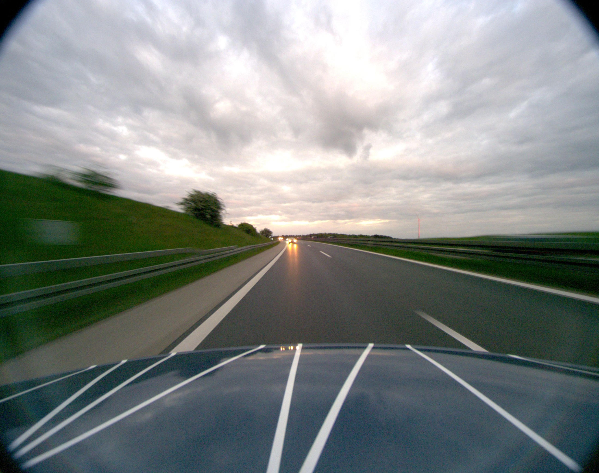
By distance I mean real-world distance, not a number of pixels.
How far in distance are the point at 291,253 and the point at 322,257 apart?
5.64 m

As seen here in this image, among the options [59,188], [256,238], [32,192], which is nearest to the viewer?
[32,192]

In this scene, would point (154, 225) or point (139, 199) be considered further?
point (139, 199)

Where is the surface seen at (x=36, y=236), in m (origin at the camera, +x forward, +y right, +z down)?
(7.65, -9.60, -0.07)

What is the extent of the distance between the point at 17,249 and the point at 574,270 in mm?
15970

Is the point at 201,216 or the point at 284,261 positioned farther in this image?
the point at 201,216

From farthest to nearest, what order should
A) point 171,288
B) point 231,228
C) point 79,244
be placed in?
1. point 231,228
2. point 79,244
3. point 171,288

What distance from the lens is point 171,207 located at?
2425cm

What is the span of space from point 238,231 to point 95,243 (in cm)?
3352

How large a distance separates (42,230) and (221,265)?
6.73 m

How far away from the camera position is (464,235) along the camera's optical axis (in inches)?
1271

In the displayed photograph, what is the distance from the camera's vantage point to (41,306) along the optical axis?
11.4 ft

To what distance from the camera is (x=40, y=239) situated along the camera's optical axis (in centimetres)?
765

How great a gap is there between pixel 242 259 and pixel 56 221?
9297 millimetres

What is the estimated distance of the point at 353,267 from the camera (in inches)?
427

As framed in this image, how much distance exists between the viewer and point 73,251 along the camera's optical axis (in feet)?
25.0

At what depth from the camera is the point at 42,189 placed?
12131 mm

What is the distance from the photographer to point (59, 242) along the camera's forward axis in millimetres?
8181

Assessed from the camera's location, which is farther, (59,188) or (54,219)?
(59,188)

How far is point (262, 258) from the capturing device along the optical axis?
16.8m

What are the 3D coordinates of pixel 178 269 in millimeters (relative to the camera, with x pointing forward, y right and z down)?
(7382, -4299, 1090)

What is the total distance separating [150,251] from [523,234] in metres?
37.6

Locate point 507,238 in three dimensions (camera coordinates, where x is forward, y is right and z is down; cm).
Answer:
(2533, 2490, -5)
